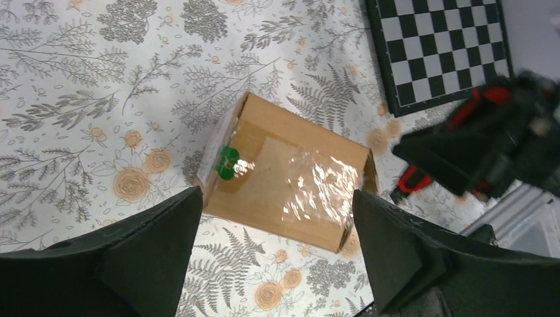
Under the rule 'ignore the small green sticker located at (230, 153) unless it is the nearer of it and the floral table covering located at (127, 72) to the lens', is the small green sticker located at (230, 153) ignored? no
If this photo were mirrored by mistake, on which side of the floral table covering located at (127, 72) would the small green sticker located at (230, 153) appear, right or left? left
Shifting my gaze from the small green sticker located at (230, 153) to the floral table covering located at (127, 72) in this shot, do my eyes move left or right? left
For the small green sticker located at (230, 153) and the floral table covering located at (127, 72) to be equally far from the camera by moving only the small green sticker located at (230, 153), should the small green sticker located at (230, 153) go away from the camera or toward the camera? away from the camera
